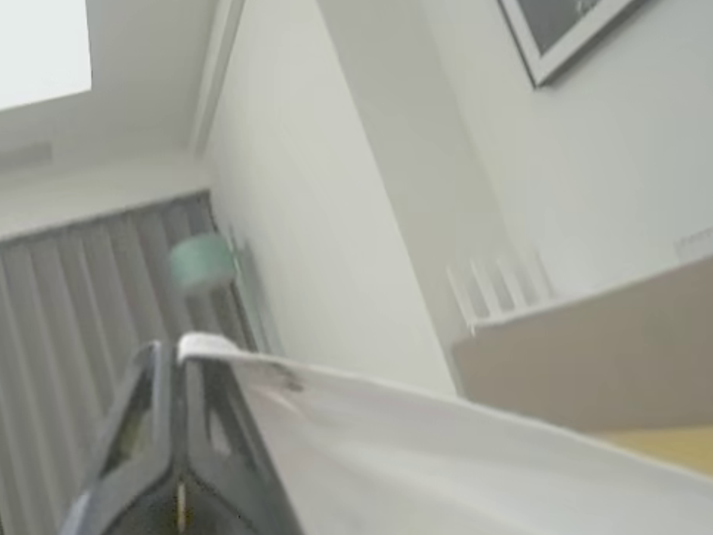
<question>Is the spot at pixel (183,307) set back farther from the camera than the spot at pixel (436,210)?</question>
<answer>Yes.</answer>
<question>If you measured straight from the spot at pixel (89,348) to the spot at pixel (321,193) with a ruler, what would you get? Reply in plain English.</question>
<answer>~1.71m</answer>
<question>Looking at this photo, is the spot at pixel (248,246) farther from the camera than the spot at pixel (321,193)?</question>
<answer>Yes.</answer>
